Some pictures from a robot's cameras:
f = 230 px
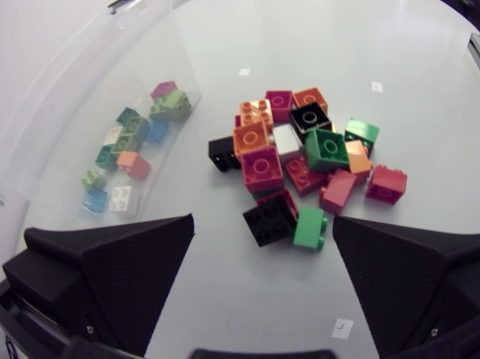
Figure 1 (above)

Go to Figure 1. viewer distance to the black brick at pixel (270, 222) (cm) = 17
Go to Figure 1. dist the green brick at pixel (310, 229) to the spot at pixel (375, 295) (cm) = 10
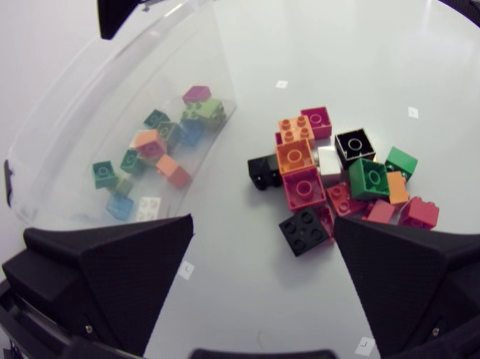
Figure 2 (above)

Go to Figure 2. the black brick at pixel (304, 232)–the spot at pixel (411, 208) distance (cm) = 10
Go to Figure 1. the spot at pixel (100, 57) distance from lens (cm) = 14
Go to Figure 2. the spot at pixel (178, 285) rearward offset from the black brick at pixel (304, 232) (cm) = 5
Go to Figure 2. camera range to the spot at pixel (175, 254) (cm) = 9
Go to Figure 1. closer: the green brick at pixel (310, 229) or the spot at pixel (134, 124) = green brick at pixel (310, 229)
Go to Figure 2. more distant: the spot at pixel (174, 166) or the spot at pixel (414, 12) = spot at pixel (414, 12)
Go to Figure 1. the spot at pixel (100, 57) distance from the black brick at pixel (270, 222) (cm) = 19
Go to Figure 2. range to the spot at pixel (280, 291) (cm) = 19
